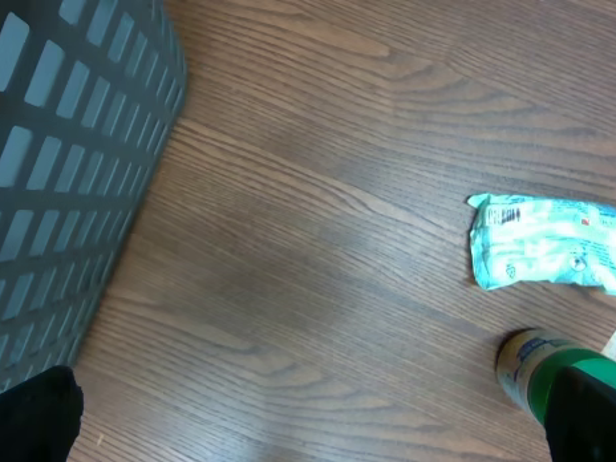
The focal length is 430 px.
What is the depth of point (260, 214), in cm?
38.3
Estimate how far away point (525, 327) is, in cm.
37.0
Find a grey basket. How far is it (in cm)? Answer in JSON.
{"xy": [5, 193], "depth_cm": 17.9}
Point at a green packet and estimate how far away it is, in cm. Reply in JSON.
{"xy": [543, 239], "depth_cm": 33.9}
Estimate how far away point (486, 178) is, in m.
0.37
